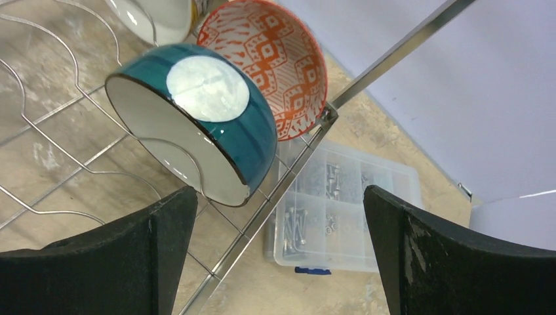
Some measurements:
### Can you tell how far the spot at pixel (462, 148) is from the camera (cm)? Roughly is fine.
47 centimetres

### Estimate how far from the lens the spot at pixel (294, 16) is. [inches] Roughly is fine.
8 inches

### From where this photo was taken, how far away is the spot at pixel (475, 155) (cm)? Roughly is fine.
47 centimetres

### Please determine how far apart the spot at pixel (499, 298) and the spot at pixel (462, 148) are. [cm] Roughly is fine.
49 centimetres

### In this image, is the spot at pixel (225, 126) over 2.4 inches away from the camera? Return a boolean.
True

